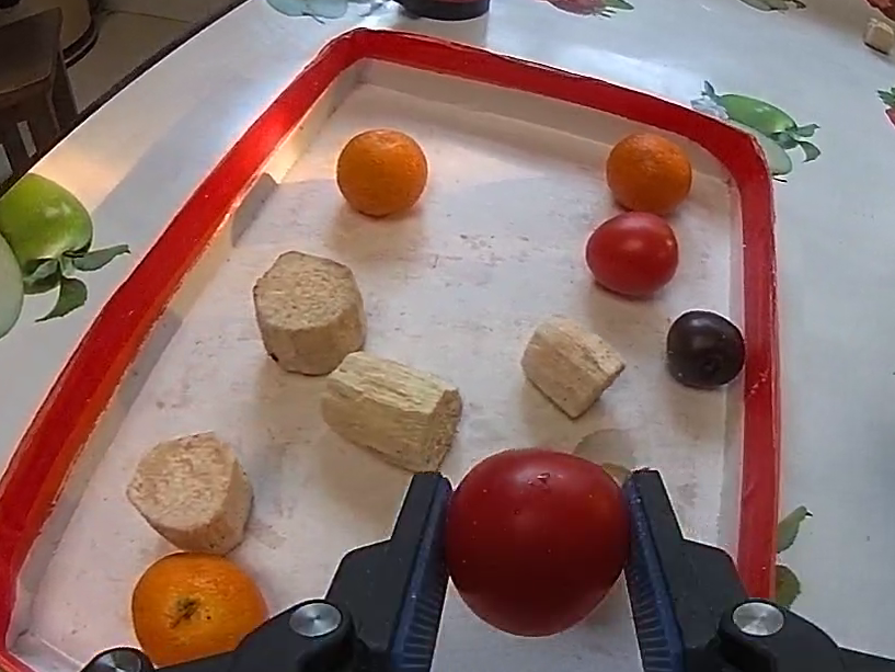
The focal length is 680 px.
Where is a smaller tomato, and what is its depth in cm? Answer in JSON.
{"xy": [631, 253], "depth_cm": 24.1}
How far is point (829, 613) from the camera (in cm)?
19.0
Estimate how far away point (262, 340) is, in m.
0.198
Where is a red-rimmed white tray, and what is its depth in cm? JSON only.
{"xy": [760, 300], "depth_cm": 24.2}
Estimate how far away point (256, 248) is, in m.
0.240
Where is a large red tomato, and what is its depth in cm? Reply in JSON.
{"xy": [536, 542], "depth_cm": 10.1}
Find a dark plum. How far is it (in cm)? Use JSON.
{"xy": [706, 346], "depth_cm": 22.4}
